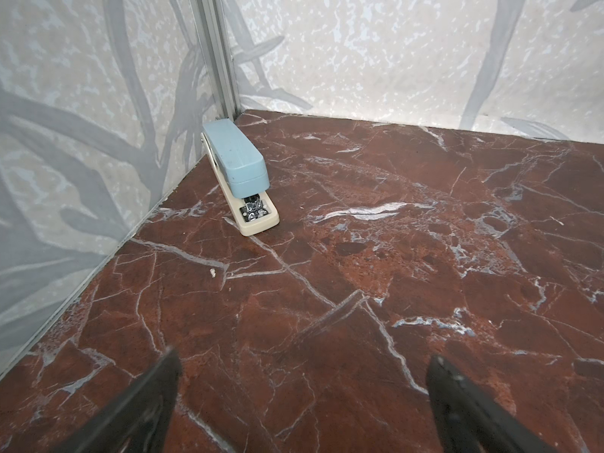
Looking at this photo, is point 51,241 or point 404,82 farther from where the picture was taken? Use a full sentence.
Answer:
Out of point 51,241 and point 404,82, the one further from the camera is point 404,82.
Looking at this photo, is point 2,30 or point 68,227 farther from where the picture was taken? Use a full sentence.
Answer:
Out of point 2,30 and point 68,227, the one further from the camera is point 68,227.
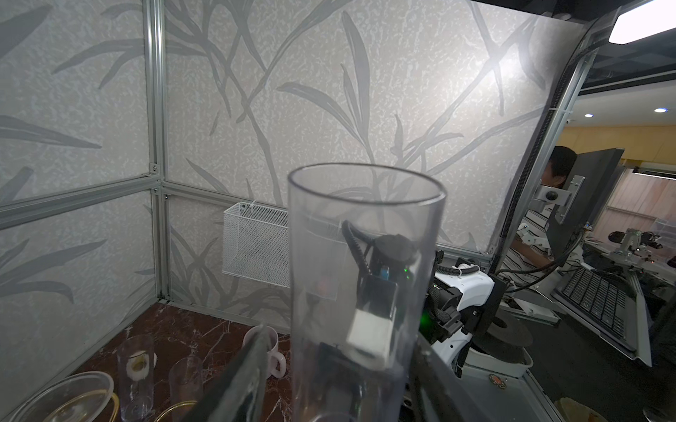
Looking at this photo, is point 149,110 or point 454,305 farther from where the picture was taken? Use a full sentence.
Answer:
Out of point 149,110 and point 454,305, the one further from the camera is point 149,110.
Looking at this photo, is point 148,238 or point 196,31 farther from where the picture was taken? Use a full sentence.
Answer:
Out of point 148,238 and point 196,31, the one further from the camera is point 148,238.
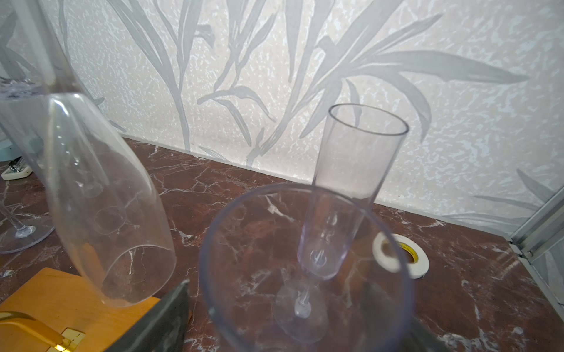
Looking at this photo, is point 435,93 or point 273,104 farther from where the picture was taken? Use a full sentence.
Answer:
Out of point 435,93 and point 273,104, the one further from the camera is point 273,104.
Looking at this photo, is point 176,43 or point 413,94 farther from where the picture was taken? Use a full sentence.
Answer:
Out of point 176,43 and point 413,94, the one further from the camera is point 176,43.
